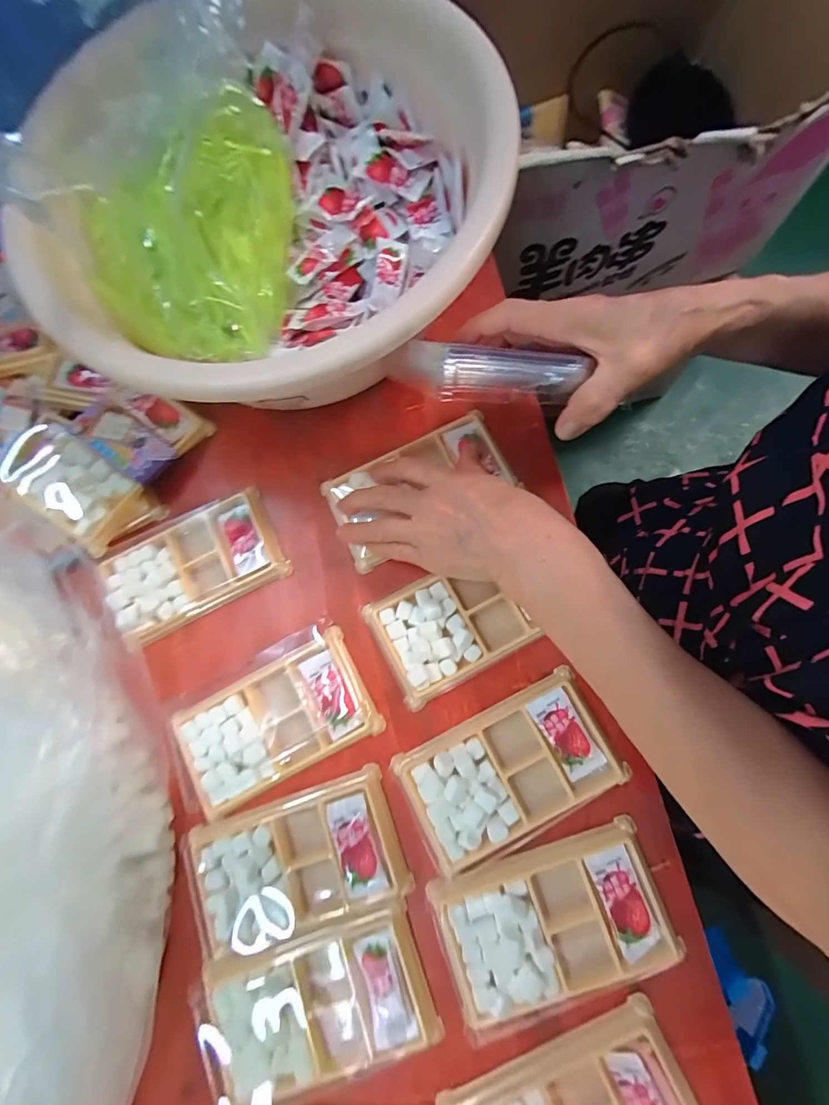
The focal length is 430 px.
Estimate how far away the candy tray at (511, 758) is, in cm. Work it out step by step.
Edge pixels: (419, 823), (598, 726)
Actual size ≈ 13.4 cm
Size in pixels = √((598 − 419)² + (823 − 726)²) = 204 px
Distance = focal length × actual size / size in pixels = 430 × 13.4 / 204 = 28.2 cm
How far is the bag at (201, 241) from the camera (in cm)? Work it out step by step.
Edge pixels: (226, 86), (224, 362)
Actual size ≈ 19.3 cm
Size in pixels = √((226 − 224)² + (362 − 86)²) = 276 px
Distance = focal length × actual size / size in pixels = 430 × 19.3 / 276 = 30.1 cm
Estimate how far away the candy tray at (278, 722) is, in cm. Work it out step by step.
Edge pixels: (184, 767), (358, 674)
Actual size ≈ 13.8 cm
Size in pixels = √((358 − 184)² + (767 − 674)²) = 197 px
Distance = focal length × actual size / size in pixels = 430 × 13.8 / 197 = 30.1 cm
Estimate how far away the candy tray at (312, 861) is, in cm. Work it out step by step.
Edge pixels: (193, 902), (395, 830)
Actual size ≈ 14.1 cm
Size in pixels = √((395 − 193)² + (902 − 830)²) = 214 px
Distance = focal length × actual size / size in pixels = 430 × 14.1 / 214 = 28.3 cm
